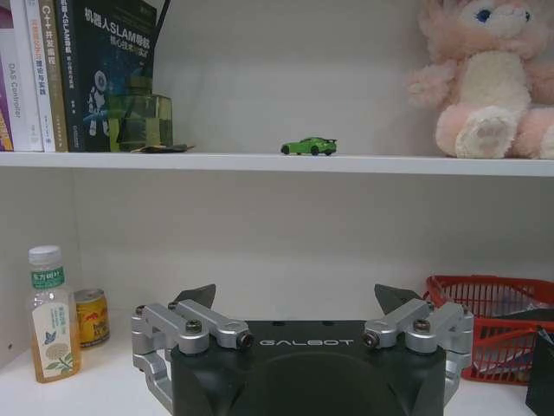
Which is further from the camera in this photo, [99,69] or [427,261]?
[427,261]

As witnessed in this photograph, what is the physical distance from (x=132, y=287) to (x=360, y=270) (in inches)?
19.03

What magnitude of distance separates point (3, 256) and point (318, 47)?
0.633m

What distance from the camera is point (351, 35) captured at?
59.9cm

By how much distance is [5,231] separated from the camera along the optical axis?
546mm

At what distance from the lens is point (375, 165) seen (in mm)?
405

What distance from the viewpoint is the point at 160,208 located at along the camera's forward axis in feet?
2.270

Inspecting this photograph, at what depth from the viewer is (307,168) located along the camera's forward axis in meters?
0.413

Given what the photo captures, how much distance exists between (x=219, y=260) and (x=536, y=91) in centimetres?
60.4

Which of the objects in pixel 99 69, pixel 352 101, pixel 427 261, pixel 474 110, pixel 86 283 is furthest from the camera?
pixel 86 283

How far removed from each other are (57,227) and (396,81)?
694 millimetres

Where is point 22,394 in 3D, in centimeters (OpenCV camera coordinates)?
(-37.3, 26.4, 49.3)

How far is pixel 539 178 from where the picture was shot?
0.619 metres

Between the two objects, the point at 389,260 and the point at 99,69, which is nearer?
the point at 99,69

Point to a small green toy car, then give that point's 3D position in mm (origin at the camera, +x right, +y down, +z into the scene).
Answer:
(309,146), at (42, -91, 463)

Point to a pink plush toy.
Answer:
(485, 78)

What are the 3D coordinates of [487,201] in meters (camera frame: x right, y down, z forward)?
(0.392, -0.021, 0.635)

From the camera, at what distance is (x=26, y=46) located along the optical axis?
46.8cm

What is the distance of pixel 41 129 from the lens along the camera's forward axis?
0.490 metres
